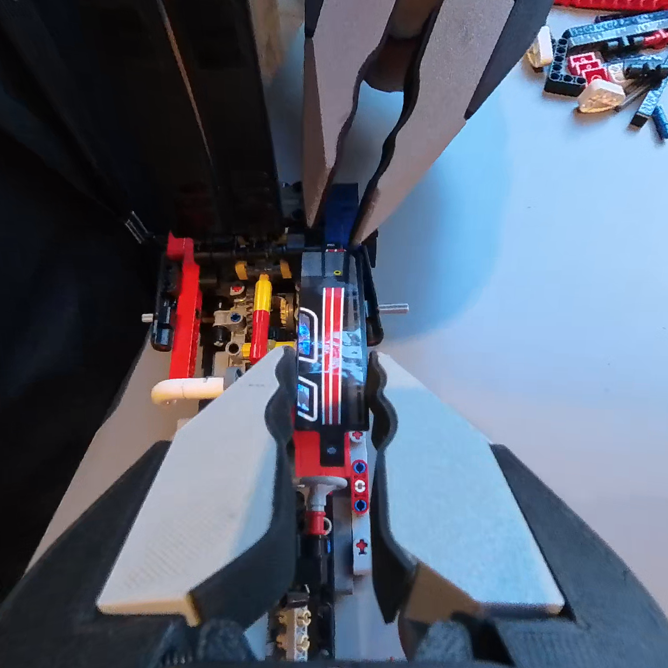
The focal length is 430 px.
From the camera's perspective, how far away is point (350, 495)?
18.7cm

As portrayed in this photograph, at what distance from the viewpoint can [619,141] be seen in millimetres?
289

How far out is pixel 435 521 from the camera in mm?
72

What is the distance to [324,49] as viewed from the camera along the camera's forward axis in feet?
0.582

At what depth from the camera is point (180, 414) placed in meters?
0.218

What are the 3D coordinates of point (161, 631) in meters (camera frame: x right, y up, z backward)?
(-0.024, -0.041, -0.054)

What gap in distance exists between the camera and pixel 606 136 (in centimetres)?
29.1

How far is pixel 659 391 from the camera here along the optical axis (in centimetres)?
21.3

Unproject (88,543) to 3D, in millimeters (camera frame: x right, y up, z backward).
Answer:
(-41, -36, -67)

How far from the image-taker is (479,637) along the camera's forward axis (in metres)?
0.057

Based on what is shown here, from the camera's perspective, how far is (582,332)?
0.230 m
